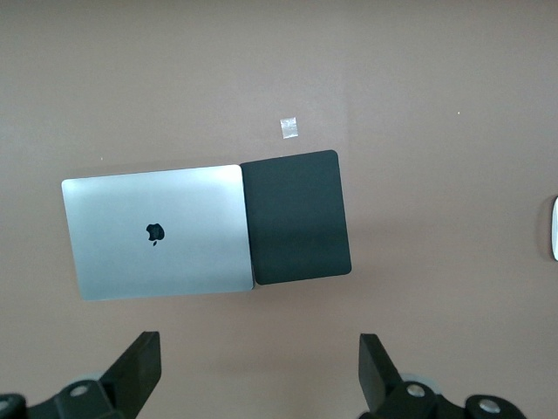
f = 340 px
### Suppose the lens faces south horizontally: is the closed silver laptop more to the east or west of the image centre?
East.

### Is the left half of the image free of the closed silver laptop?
No.

